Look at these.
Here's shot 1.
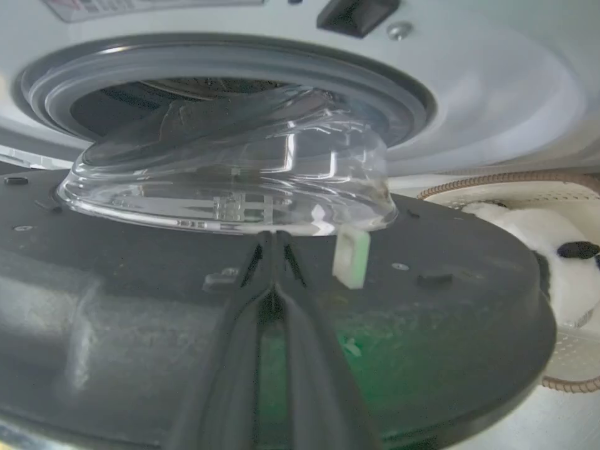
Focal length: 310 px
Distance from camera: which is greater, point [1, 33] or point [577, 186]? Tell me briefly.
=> point [577, 186]
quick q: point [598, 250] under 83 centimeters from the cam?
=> Yep.
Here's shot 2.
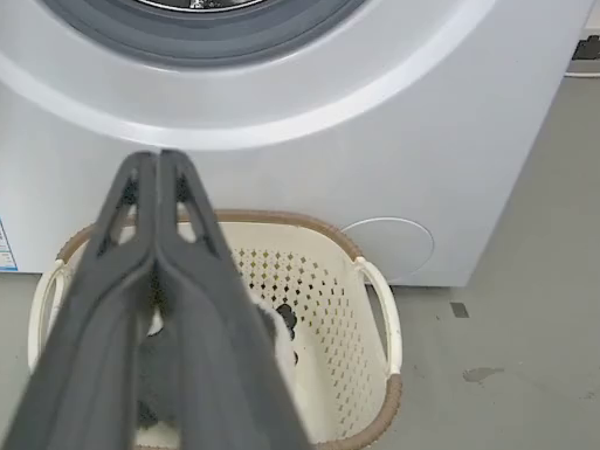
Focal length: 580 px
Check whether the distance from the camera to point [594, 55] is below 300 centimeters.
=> Yep.
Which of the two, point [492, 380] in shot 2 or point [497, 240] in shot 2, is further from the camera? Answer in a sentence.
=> That would be point [497, 240] in shot 2.
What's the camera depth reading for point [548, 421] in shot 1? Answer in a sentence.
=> I'd say 48.8 centimeters.
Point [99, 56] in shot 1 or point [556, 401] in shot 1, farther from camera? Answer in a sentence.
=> Point [556, 401] in shot 1 is further away.
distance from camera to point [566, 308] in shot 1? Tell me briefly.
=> Looks like 38.1 centimeters.
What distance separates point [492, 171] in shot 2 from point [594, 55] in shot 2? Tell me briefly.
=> Looks like 70.9 centimeters.
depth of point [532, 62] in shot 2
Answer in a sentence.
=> It's 49.8 centimeters away.
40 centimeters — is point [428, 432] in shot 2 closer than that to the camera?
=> Nope.
